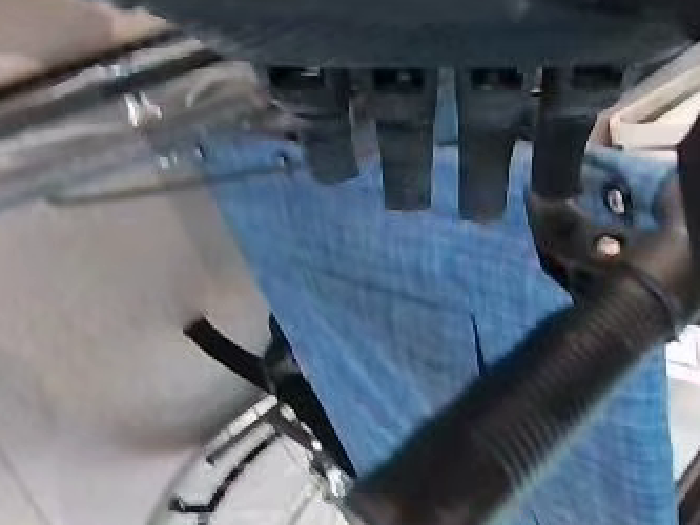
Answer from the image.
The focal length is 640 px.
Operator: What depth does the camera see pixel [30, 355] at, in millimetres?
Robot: Approx. 763 mm
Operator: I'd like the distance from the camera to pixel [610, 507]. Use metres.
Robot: Approx. 0.27 m
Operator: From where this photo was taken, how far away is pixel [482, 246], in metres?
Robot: Approx. 0.23 m
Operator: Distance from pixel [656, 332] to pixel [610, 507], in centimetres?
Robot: Approx. 18 cm
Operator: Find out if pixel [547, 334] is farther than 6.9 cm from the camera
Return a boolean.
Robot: True
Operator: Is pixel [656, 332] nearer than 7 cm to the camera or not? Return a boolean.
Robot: False
